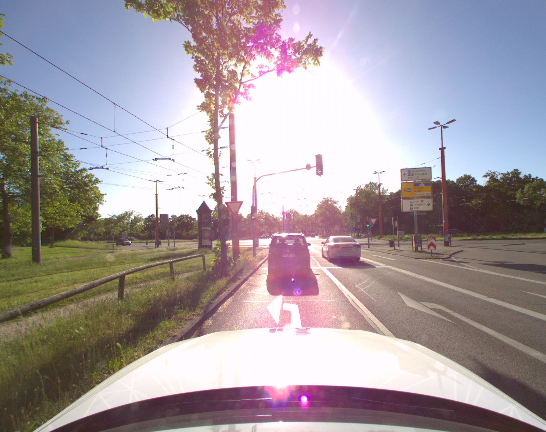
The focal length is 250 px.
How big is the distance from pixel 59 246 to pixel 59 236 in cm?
657

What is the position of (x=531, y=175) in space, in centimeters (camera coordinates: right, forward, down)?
(5594, 5254, -869)

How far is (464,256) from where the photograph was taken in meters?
14.4

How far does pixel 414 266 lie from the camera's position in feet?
35.9

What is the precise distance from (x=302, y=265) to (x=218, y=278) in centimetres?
306

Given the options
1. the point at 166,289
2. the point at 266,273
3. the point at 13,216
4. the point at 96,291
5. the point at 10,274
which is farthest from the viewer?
the point at 13,216

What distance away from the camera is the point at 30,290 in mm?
7622

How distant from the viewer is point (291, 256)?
9.45 m

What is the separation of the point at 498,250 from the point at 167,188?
2491 centimetres

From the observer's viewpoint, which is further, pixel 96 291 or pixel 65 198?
pixel 65 198

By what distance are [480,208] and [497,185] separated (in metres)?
6.03

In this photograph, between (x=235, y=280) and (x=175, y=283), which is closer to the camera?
(x=175, y=283)

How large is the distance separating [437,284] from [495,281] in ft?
6.43

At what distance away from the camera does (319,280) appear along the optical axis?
27.4 feet

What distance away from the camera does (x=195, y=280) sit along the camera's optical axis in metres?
7.50

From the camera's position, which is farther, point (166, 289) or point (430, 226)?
point (430, 226)

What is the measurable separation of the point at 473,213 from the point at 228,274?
66.8 meters

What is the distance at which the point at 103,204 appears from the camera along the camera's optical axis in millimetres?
29186

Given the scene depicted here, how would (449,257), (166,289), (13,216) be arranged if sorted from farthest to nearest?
1. (13,216)
2. (449,257)
3. (166,289)

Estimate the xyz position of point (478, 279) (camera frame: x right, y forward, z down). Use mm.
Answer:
(6642, 7743, 2013)

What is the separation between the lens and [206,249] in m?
23.6

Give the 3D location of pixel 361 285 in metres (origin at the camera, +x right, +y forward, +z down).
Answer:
(2.64, 7.32, 2.05)

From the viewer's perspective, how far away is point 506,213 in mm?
52927
